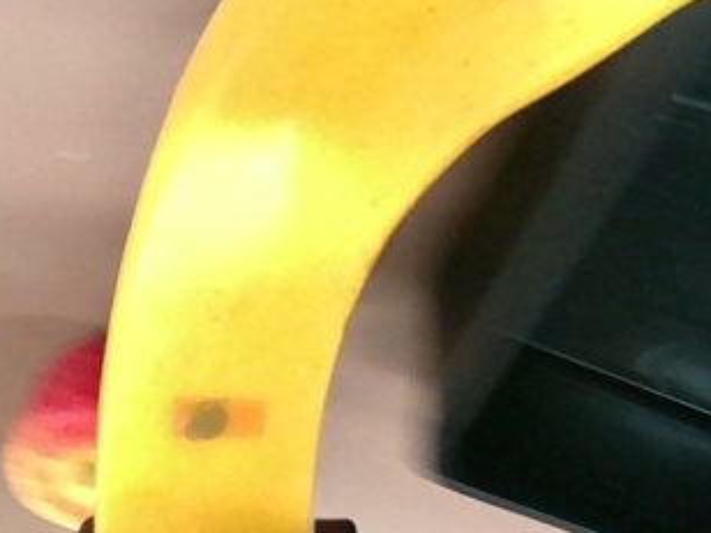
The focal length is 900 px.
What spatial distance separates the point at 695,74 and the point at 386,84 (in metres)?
0.258

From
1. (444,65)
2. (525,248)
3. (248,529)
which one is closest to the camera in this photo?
(444,65)

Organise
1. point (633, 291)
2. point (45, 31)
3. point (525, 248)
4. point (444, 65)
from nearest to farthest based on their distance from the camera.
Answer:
point (444, 65) → point (525, 248) → point (45, 31) → point (633, 291)

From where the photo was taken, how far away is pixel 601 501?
1.030ft

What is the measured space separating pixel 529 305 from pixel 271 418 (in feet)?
0.861

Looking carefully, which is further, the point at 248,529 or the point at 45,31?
the point at 45,31

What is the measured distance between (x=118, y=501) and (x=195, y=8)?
22.6 centimetres

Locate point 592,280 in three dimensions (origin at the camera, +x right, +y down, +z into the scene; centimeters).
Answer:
(9.3, 0.5, 36.4)

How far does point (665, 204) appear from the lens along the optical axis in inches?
13.75

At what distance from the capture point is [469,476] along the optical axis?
292 millimetres

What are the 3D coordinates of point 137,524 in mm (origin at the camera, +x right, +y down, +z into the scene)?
(-30, 36, 123)

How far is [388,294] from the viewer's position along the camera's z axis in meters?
0.367

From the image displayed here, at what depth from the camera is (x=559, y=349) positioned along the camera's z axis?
1.239ft

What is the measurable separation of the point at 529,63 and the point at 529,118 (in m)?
0.231

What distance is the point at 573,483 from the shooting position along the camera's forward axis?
1.034 feet

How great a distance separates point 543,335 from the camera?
37.4 cm

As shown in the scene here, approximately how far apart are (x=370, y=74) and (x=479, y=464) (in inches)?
8.68

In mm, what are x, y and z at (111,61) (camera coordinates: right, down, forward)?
(-89, -75, 316)

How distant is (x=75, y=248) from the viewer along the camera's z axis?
0.351m

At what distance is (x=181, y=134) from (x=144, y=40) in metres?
0.226

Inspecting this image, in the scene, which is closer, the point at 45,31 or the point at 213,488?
the point at 213,488

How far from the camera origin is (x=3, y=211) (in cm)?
34.2

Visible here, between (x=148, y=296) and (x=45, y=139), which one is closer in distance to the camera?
(x=148, y=296)
